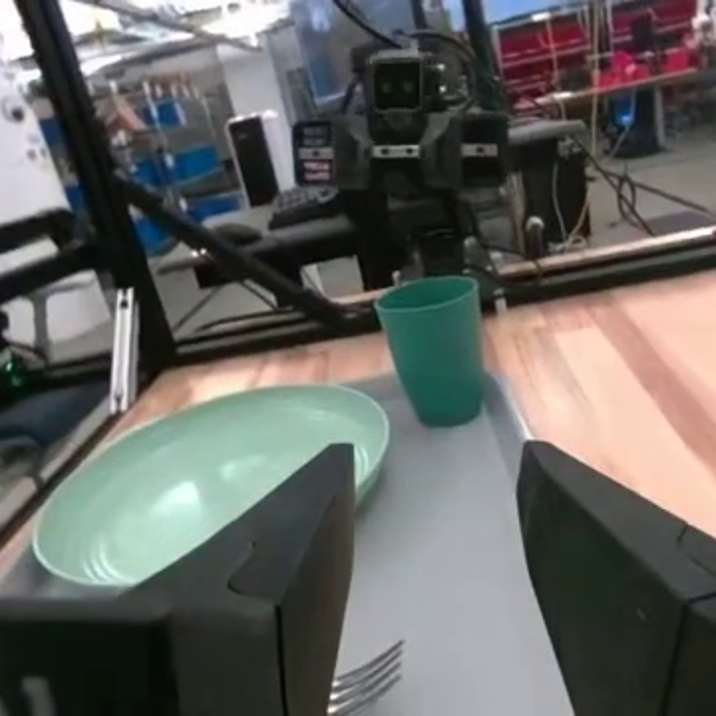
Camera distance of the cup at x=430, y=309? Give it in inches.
18.8 inches

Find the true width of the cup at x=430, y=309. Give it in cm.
6.9 centimetres

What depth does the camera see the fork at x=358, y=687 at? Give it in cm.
29.4 centimetres

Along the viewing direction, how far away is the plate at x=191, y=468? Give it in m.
0.527 metres

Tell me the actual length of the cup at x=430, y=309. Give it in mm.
124 millimetres

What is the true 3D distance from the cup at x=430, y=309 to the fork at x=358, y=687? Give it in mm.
267 millimetres

